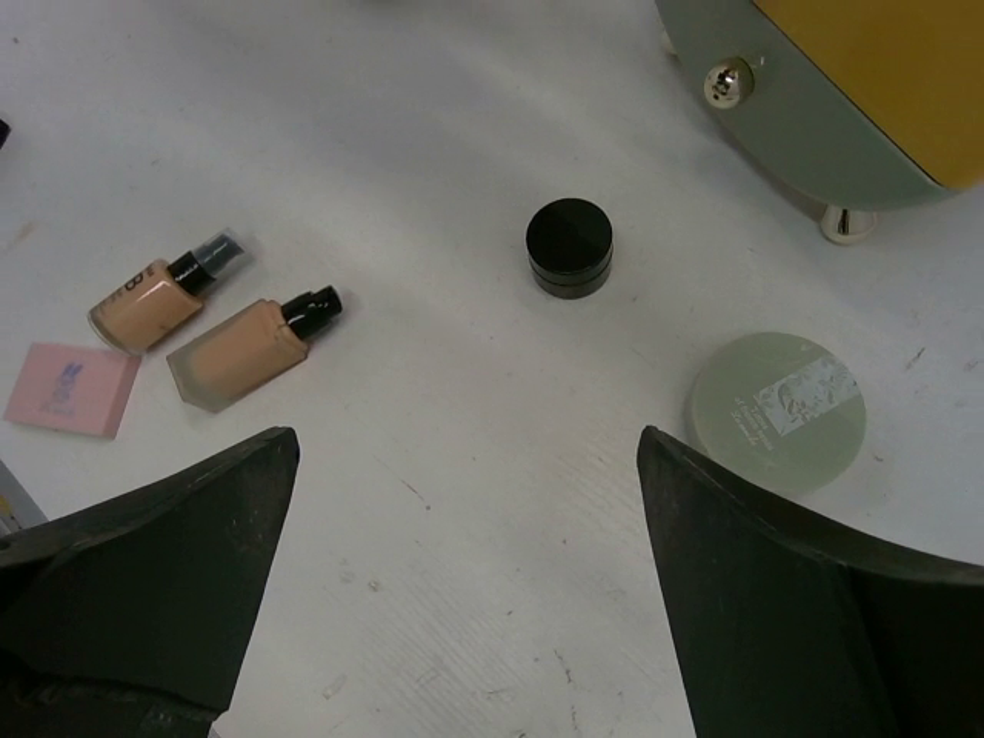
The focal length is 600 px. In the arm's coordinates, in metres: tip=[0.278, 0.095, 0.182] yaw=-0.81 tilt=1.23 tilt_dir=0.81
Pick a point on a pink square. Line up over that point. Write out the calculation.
Pink square: at (69, 388)
Where the gripper would land: (530, 518)
Offset right in the image ≈ -0.280 m
Offset up in the image ≈ 0.079 m
Image right, in the arm's axes = (cos(yaw), sin(yaw)) = (cos(-0.81), sin(-0.81)) = (0.689, -0.724)
Image up, in the arm's axes = (-sin(yaw), cos(yaw)) = (0.724, 0.689)
Move = offset right × image right + offset up × image up = -0.280 × (0.689, -0.724) + 0.079 × (0.724, 0.689) = (-0.136, 0.257) m
Goal = tip + move = (0.278, 0.095) + (-0.136, 0.257) = (0.142, 0.352) m
Distance to move = √((-0.136)² + 0.257²) = 0.291 m
Lined up to begin with (within 0.02 m)? 0.291 ≥ 0.02, so no
